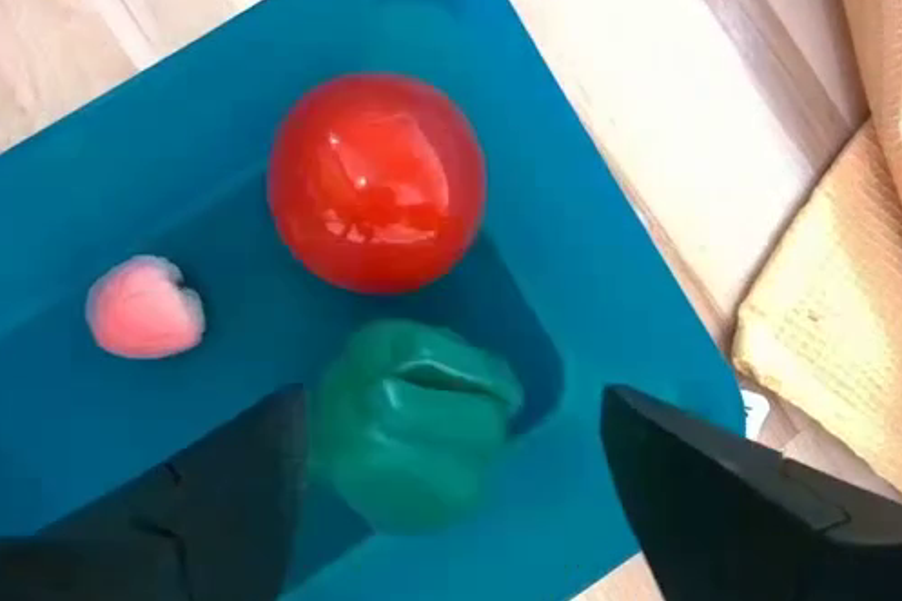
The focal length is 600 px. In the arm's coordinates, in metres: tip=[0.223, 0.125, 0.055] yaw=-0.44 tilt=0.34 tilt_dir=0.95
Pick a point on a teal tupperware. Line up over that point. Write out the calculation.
Teal tupperware: pixel (2, 256)
Where the gripper would land: (455, 389)
Offset right in the image ~ -0.122 m
Offset up in the image ~ 0.031 m
Image right, in the arm's axes = (cos(yaw), sin(yaw)) = (cos(-0.44), sin(-0.44)) = (0.905, -0.426)
Image up, in the arm's axes = (-sin(yaw), cos(yaw)) = (0.426, 0.905)
Move = offset right * image right + offset up * image up = -0.122 * (0.905, -0.426) + 0.031 * (0.426, 0.905) = (-0.097, 0.080) m
Goal = tip + move = (0.223, 0.125) + (-0.097, 0.080) = (0.126, 0.205) m
Length of the move = sqrt((-0.097)**2 + 0.080**2) = 0.126 m
Lined up already (within 0.02 m)? 0.126 >= 0.02, so no
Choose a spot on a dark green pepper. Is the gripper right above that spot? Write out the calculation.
Dark green pepper: pixel (418, 420)
Where the gripper would land: (455, 389)
Offset right in the image ~ -0.008 m
Offset up in the image ~ -0.006 m
Image right, in the arm's axes = (cos(yaw), sin(yaw)) = (cos(-0.44), sin(-0.44)) = (0.905, -0.426)
Image up, in the arm's axes = (-sin(yaw), cos(yaw)) = (0.426, 0.905)
Move = offset right * image right + offset up * image up = -0.008 * (0.905, -0.426) + (-0.006) * (0.426, 0.905) = (-0.010, -0.002) m
Goal = tip + move = (0.223, 0.125) + (-0.010, -0.002) = (0.213, 0.123) m
Length of the move = sqrt((-0.010)**2 + (-0.002)**2) = 0.010 m
Lined up (within 0.02 m)? 0.010 < 0.02, so yes
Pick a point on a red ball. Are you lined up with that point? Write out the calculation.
Red ball: pixel (376, 180)
Where the gripper would land: (455, 389)
Offset right in the image ~ -0.018 m
Offset up in the image ~ 0.045 m
Image right, in the arm's axes = (cos(yaw), sin(yaw)) = (cos(-0.44), sin(-0.44)) = (0.905, -0.426)
Image up, in the arm's axes = (-sin(yaw), cos(yaw)) = (0.426, 0.905)
Move = offset right * image right + offset up * image up = -0.018 * (0.905, -0.426) + 0.045 * (0.426, 0.905) = (0.003, 0.048) m
Goal = tip + move = (0.223, 0.125) + (0.003, 0.048) = (0.226, 0.173) m
Length of the move = sqrt(0.003**2 + 0.048**2) = 0.048 m
Lined up (within 0.02 m)? 0.048 >= 0.02, so no
